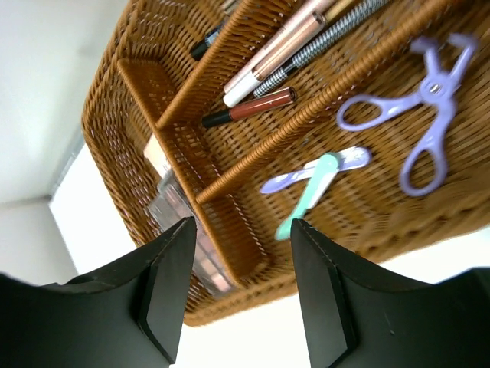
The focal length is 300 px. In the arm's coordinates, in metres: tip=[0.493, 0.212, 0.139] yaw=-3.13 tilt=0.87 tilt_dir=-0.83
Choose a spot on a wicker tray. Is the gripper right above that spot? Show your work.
Wicker tray: pixel (222, 165)
Spot straight below the gripper: (335, 180)
Gap right in the picture ~ -0.126 m
Gap up in the picture ~ -0.005 m, after correcting for the viewing angle (in raw pixels, the point is above the landing spot)
Picture right, in the arm's axes = (cos(yaw), sin(yaw)) = (cos(-3.13), sin(-3.13)) = (-1.000, -0.012)
Picture up, in the arm's axes = (-sin(yaw), cos(yaw)) = (0.012, -1.000)
Move = gap right * picture right + gap up * picture up = -0.126 * (-1.000, -0.012) + (-0.005) * (0.012, -1.000) = (0.126, 0.007) m
New position = tip + move = (0.493, 0.212) + (0.126, 0.007) = (0.619, 0.219) m
Distance to move = sqrt(0.126**2 + 0.007**2) = 0.126 m
Lined up (within 0.02 m)? 0.126 >= 0.02, so no
